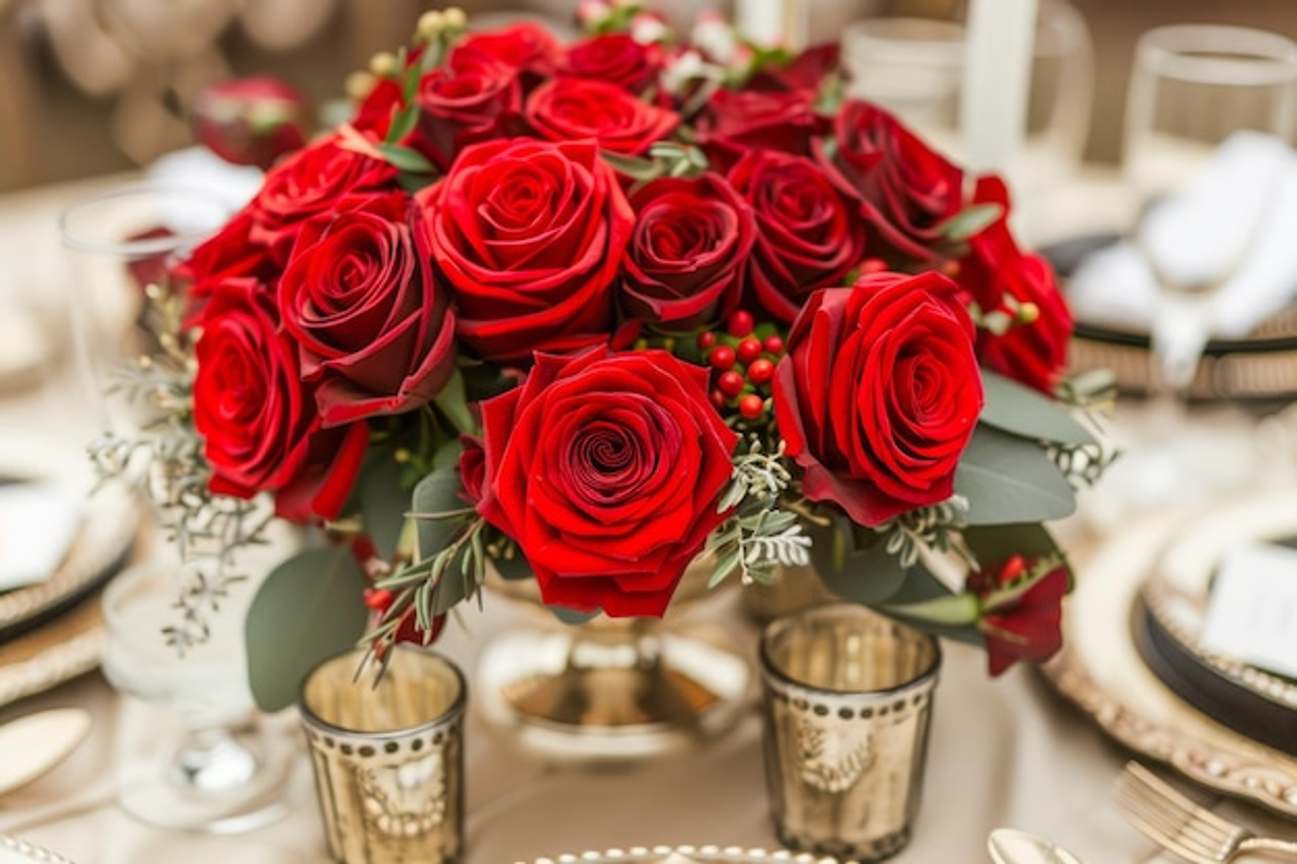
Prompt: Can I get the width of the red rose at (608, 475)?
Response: 8.6 centimeters

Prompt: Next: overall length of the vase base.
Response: 11.5 centimeters

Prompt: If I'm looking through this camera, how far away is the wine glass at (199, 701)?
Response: 85.5 centimeters

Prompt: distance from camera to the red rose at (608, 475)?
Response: 72.2 centimeters

